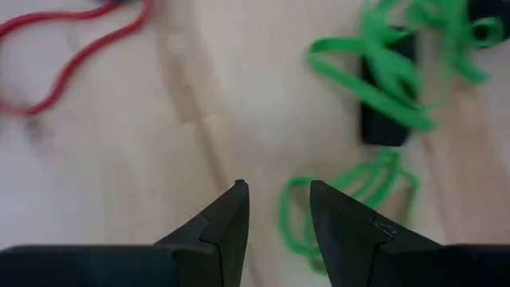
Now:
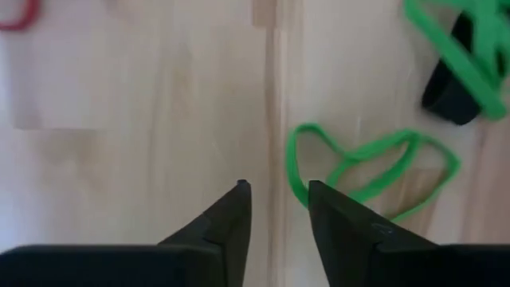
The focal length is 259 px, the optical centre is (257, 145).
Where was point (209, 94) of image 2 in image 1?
[162, 198]
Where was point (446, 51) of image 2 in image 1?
[359, 91]
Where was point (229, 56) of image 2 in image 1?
[169, 157]
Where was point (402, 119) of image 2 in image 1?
[349, 157]
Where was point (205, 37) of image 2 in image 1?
[142, 147]
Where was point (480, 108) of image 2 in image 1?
[407, 128]
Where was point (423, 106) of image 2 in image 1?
[364, 140]
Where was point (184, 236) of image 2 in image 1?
on the gripper
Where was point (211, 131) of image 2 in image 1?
hidden
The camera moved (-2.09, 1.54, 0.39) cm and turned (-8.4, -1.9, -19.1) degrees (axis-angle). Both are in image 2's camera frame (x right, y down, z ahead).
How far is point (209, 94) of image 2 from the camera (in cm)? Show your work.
Same point in image 1: (162, 198)
Lens distortion: small
Without the rotation = (162, 198) rotated by (8.4, 1.9, 19.1) degrees = (167, 128)
Parallax in x = 167 − 209 = -42 px
Pixels from centre = 167 − 257 = -90 px
Depth = (focal length × move right − pixels from centre × move ahead) ÷ parallax = (259 × (-2.09) − (-90) × 0.39) ÷ (-42) = (-541.31 − (-35.1)) ÷ (-42) = -506.21 ÷ (-42) = 12.1 cm
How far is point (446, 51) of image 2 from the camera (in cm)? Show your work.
Same point in image 1: (359, 91)
Lens distortion: small
Without the rotation = (359, 91) rotated by (8.4, 1.9, 19.1) degrees = (392, 90)
Parallax in x = 392 − 446 = -54 px
Pixels from centre = 392 − 257 = 135 px
Depth = (focal length × move right − pixels from centre × move ahead) ÷ parallax = (259 × (-2.09) − 135 × 0.39) ÷ (-54) = (-541.31 − 52.65) ÷ (-54) = -593.96 ÷ (-54) = 11.0 cm
